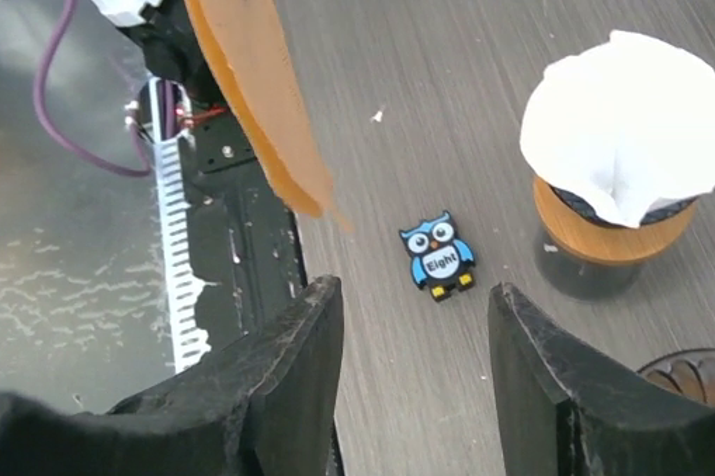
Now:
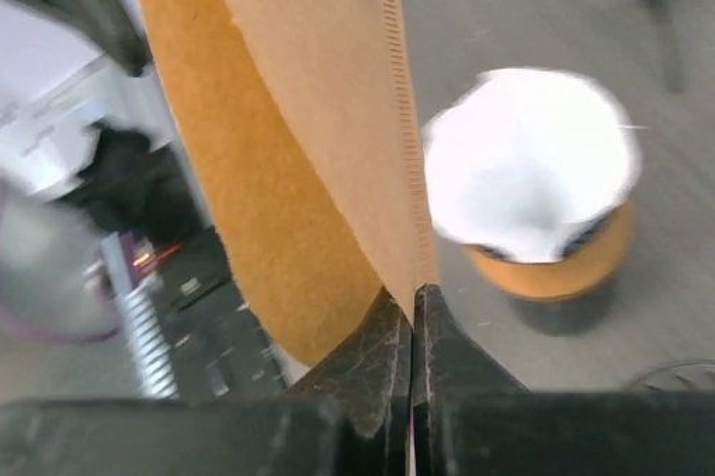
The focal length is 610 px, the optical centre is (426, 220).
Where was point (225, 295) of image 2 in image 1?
[254, 171]
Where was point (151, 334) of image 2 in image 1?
[175, 187]
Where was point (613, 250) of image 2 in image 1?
[671, 233]
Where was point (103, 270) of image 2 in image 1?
[140, 111]
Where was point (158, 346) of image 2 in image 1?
[179, 200]
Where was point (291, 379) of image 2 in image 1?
[306, 267]
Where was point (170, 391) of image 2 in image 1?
[183, 246]
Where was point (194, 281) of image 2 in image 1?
[228, 149]
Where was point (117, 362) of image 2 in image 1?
[140, 203]
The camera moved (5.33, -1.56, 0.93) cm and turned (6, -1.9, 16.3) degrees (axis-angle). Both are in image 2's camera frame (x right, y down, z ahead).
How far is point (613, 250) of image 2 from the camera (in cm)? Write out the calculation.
In image 1: (671, 233)
Lens distortion: small
Corrected for the turn = (671, 233) rotated by (-6, 1.9, -16.3) degrees = (698, 223)
Disparity in x = 698 - 613 = 85 px
Pixels from centre = 698 - 426 = 272 px
Depth = (focal length * move right - pixels from centre * move ahead) / disparity = (610 * 5.33 - 272 * 0.93) / 85 = (3251.3 - 252.96) / 85 = 2998.34 / 85 = 35.3 cm
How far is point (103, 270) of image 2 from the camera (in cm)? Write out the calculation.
In image 1: (140, 111)
Lens distortion: small
Corrected for the turn = (140, 111) rotated by (-6, 1.9, -16.3) degrees = (156, 256)
Disparity in x = 156 - 103 = 53 px
Pixels from centre = 156 - 426 = -270 px
Depth = (focal length * move right - pixels from centre * move ahead) / disparity = (610 * 5.33 - (-270) * 0.93) / 53 = (3251.3 - (-251.1)) / 53 = 3502.4 / 53 = 66.1 cm
